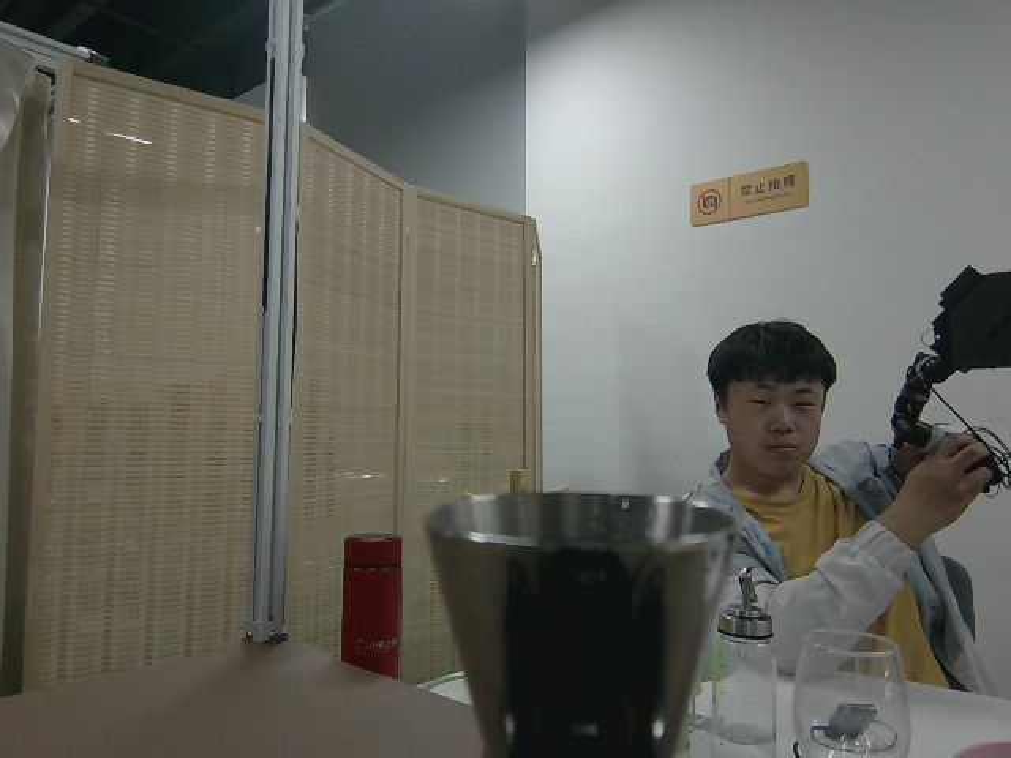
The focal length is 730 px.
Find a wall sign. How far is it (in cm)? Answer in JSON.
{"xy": [766, 190], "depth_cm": 242.2}
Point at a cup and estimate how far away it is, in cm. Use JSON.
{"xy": [580, 596], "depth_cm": 22.8}
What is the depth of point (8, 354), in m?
1.112
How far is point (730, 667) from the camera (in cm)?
70.1
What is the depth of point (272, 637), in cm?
81.6
